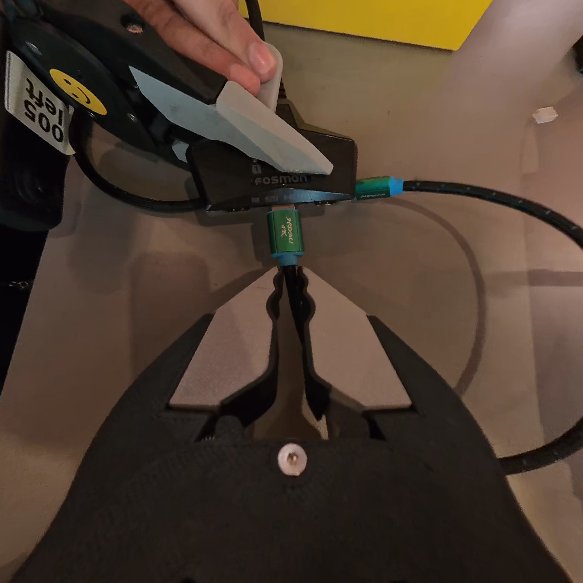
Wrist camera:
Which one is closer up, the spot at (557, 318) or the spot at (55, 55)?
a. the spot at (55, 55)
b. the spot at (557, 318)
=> a
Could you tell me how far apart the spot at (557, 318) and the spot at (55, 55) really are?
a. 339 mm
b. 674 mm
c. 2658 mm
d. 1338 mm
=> a
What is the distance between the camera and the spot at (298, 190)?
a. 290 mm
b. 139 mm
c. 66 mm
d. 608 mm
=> b
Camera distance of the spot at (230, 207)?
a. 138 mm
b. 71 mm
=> a
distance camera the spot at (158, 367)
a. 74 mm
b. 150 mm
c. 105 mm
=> a
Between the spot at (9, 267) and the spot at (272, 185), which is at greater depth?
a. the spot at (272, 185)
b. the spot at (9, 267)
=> b
